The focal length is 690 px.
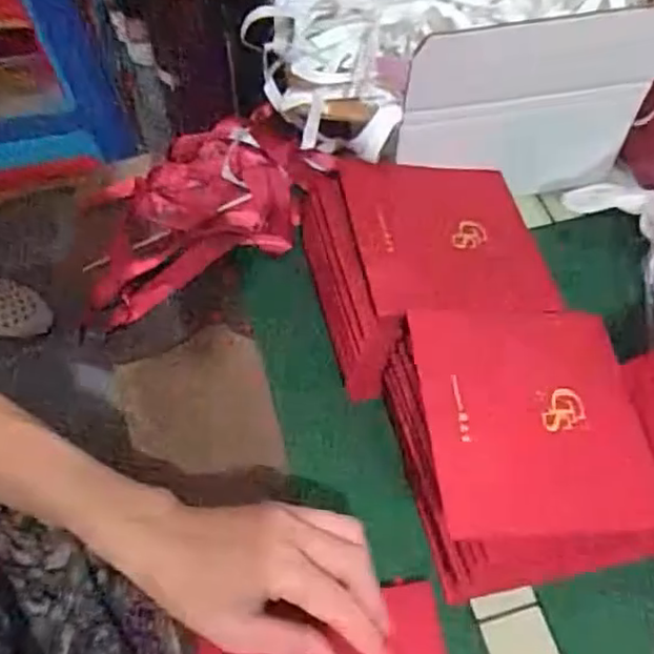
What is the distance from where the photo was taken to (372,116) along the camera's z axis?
48.5cm

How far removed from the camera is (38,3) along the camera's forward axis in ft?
2.961

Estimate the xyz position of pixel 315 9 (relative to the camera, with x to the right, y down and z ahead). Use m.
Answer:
(-0.008, -0.225, 0.476)

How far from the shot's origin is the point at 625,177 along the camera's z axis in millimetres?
586

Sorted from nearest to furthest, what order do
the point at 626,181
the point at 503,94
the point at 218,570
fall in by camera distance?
1. the point at 218,570
2. the point at 503,94
3. the point at 626,181

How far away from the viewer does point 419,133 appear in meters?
0.500

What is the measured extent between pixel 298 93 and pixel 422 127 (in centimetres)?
9.5

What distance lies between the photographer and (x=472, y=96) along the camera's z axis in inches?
18.82

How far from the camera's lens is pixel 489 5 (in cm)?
43.2

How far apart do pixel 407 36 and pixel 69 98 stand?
713 mm

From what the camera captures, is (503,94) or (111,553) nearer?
(111,553)

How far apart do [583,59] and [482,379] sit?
0.233 m

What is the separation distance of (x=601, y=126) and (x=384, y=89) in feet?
0.591

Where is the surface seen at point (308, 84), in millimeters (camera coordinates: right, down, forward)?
(-13, -167, 465)

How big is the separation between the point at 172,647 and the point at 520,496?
0.289m

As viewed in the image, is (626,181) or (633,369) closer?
(633,369)

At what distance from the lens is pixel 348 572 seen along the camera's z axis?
0.381 m

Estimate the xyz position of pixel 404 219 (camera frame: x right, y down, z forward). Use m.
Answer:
(0.055, -0.077, 0.490)

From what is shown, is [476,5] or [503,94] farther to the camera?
[503,94]

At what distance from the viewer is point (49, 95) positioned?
98.5 cm

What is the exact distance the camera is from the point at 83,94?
3.373ft

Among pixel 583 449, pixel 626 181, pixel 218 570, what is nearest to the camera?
pixel 218 570

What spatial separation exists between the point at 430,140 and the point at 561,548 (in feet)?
0.955
